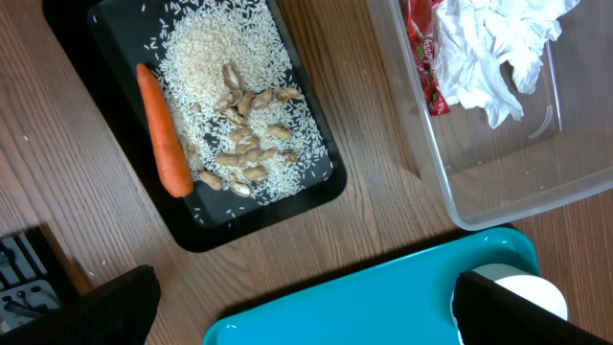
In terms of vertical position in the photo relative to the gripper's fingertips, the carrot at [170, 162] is further up.
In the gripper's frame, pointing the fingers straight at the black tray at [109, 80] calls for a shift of 19.5 cm left and 2.2 cm up.
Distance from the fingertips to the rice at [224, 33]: 27.4 cm.
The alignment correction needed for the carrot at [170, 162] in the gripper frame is 13.6 cm left and 5.3 cm down.
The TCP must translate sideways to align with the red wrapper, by 9.4 cm right.
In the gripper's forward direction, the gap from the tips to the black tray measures 24.1 cm.
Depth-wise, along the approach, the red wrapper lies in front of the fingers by 23.4 cm.
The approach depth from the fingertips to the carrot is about 21.0 cm.
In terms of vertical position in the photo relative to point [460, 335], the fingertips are further up.
